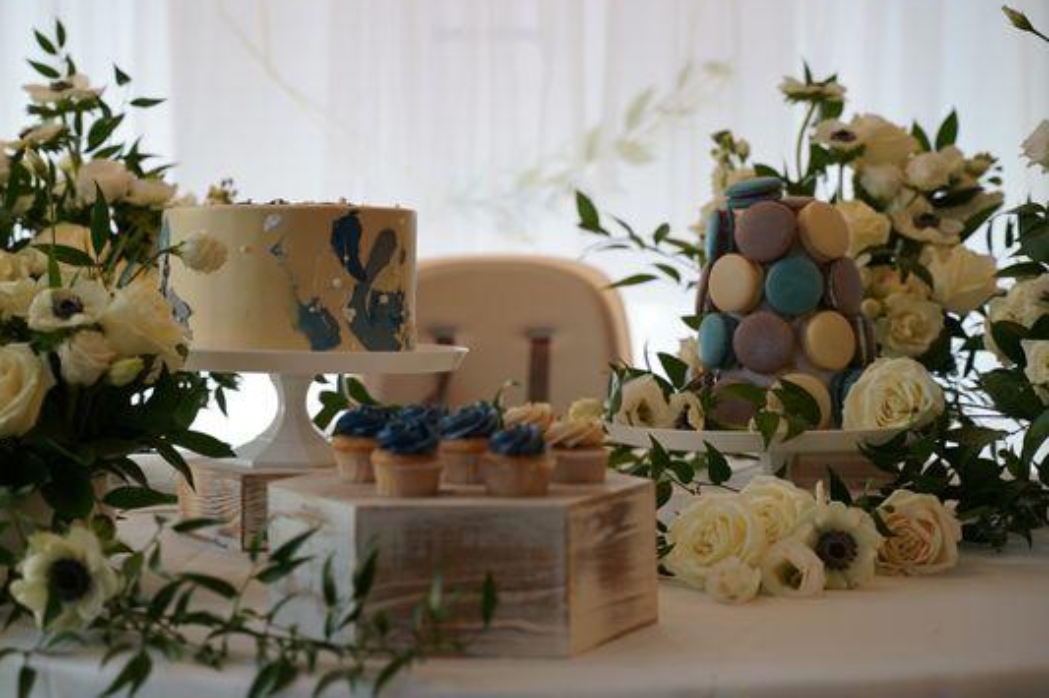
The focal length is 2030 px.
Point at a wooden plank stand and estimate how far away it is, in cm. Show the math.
Location: (467, 539)
Endpoints: (270, 539), (656, 575)
Apparent span = √((656 - 270)² + (575 - 539)²) = 388 px
True span ≈ 24.4 cm
Distance = focal length · true span / apparent span = 2030 · 24.4 / 388 = 127.7 cm
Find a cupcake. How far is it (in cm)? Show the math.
Location: (408, 457)
Endpoints: (404, 496), (412, 415)
Apparent span = √((412 - 404)² + (496 - 415)²) = 81 px
True span ≈ 5.2 cm
Distance = focal length · true span / apparent span = 2030 · 5.2 / 81 = 130.3 cm
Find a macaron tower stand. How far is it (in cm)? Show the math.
Location: (776, 323)
Endpoints: (764, 468), (780, 181)
Apparent span = √((780 - 764)² + (468 - 181)²) = 287 px
True span ≈ 23.5 cm
Distance = focal length · true span / apparent span = 2030 · 23.5 / 287 = 166.2 cm
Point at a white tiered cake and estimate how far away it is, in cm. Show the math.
Location: (300, 276)
Endpoints: (168, 270), (414, 282)
Apparent span = √((414 - 168)² + (282 - 270)²) = 246 px
True span ≈ 19.5 cm
Distance = focal length · true span / apparent span = 2030 · 19.5 / 246 = 160.9 cm
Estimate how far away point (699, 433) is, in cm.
159.3
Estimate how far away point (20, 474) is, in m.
1.402
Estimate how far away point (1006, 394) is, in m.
1.604
